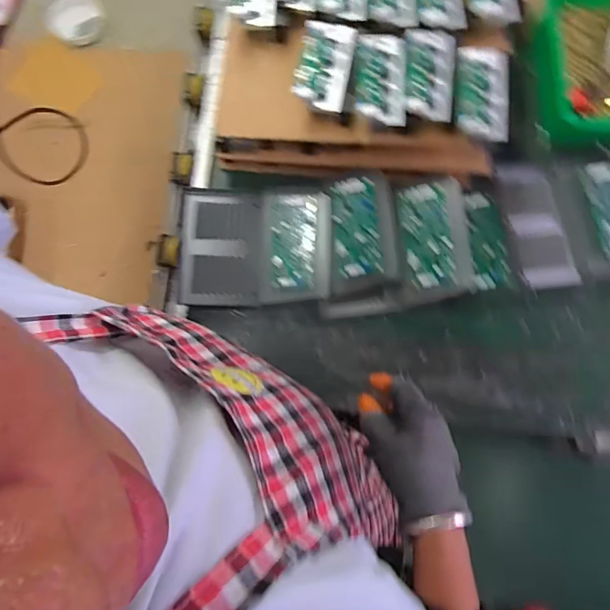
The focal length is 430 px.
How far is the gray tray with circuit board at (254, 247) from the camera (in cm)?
64.4
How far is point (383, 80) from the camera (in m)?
0.55
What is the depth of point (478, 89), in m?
0.54
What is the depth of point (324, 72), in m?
0.56
